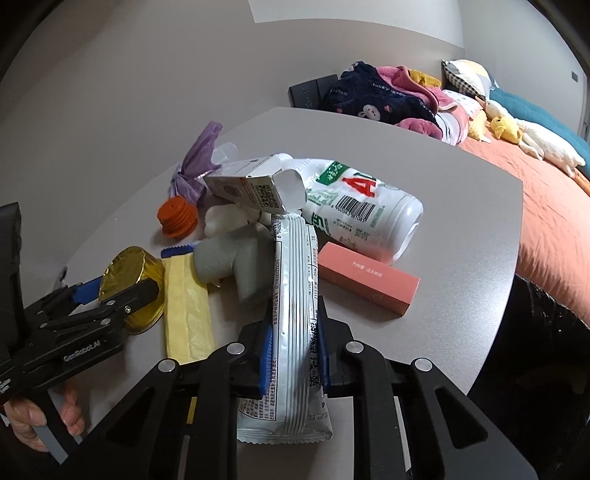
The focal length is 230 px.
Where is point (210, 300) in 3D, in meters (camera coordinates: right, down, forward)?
(-0.065, 0.039, 0.162)

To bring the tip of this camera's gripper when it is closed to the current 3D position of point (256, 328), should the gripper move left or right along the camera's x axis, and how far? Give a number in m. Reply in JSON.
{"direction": "left", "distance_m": 0.018}

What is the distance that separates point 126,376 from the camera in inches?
5.08

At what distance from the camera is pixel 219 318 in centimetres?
15.2

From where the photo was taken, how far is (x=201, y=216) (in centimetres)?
23.0

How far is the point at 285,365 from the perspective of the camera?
0.086 meters

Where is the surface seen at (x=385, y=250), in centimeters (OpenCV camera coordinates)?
(5.5, 0.1, 13.1)

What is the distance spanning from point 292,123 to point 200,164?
0.200 meters

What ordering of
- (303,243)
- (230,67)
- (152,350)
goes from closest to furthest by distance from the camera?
1. (303,243)
2. (152,350)
3. (230,67)

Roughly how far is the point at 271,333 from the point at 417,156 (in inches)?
9.93

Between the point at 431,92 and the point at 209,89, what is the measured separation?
0.486 metres

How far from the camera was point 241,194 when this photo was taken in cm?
16.2

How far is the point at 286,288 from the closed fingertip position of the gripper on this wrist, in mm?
31

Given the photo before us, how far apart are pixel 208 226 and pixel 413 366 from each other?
0.564 feet

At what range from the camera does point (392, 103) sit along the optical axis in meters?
0.382

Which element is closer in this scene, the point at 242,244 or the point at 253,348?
the point at 253,348

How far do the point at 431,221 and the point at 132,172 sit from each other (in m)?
0.445

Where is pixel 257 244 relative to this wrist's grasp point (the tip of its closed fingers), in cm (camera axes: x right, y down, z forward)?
(-2.6, -3.9, 1.5)

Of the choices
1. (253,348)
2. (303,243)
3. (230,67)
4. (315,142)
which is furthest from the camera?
(230,67)

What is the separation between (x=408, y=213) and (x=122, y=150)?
421 mm

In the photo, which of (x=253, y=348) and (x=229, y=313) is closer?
(x=253, y=348)

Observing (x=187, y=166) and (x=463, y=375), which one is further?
(x=187, y=166)

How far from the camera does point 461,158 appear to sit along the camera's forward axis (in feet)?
0.694

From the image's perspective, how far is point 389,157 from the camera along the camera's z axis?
0.232 meters

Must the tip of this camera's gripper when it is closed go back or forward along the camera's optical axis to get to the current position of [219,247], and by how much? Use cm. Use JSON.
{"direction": "forward", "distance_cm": 2.2}

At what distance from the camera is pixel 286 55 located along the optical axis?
1.218 ft

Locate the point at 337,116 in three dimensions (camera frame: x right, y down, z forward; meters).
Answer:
(0.072, -0.228, 0.338)
